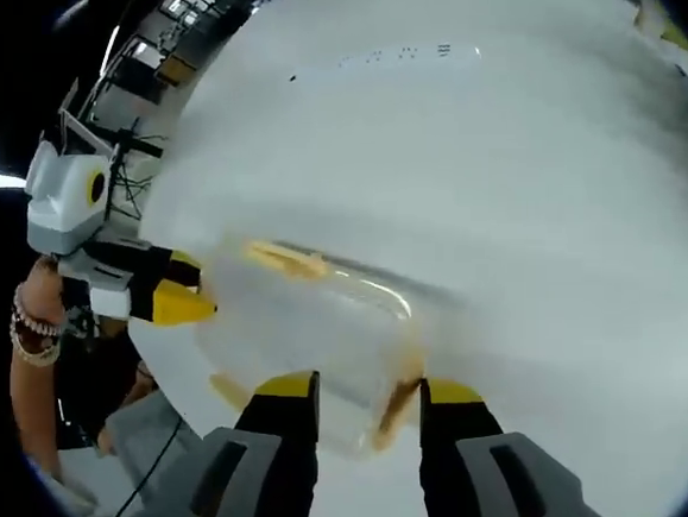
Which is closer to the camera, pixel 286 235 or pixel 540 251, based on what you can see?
pixel 540 251

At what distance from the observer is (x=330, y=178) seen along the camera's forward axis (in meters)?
0.229

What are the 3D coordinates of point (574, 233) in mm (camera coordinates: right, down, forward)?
(168, -21, 127)

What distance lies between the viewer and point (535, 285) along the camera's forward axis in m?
0.139

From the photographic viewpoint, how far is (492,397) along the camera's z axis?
0.140 meters

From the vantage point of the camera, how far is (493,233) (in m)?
0.158

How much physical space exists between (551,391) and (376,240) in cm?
18.7

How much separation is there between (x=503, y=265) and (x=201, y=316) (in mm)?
212

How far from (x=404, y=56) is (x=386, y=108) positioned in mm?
89

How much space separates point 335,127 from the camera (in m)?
0.237

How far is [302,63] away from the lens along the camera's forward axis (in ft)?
0.963

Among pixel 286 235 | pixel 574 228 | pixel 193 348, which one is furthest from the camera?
pixel 193 348

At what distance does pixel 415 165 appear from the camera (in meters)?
0.193

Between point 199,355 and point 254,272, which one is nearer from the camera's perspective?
point 254,272

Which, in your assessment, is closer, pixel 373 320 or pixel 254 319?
pixel 373 320

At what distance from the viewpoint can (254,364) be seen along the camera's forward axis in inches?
9.54

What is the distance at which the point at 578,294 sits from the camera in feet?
0.397

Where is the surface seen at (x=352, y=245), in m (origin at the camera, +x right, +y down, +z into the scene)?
(0.007, -0.011, 0.209)

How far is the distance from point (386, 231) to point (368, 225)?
0.65 inches

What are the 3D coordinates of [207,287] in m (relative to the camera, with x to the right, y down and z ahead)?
(-0.182, 0.036, 0.298)

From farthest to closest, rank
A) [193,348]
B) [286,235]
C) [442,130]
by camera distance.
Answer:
[193,348], [286,235], [442,130]

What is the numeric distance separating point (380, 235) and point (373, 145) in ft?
0.286

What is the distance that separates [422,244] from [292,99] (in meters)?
0.258
